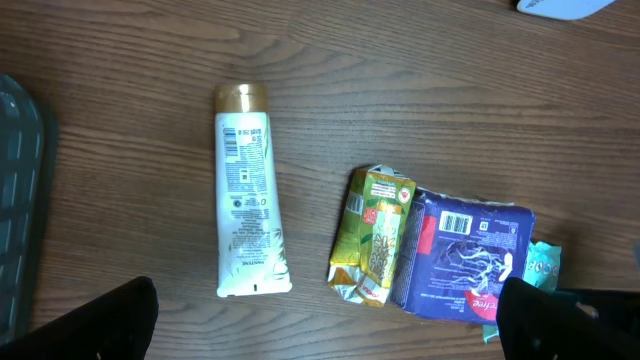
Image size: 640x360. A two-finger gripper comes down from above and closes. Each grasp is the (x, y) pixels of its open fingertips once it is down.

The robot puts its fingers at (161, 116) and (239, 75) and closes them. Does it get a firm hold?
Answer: No

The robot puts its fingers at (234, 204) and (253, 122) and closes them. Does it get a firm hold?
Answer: No

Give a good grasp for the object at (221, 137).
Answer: [[206, 197], [288, 193]]

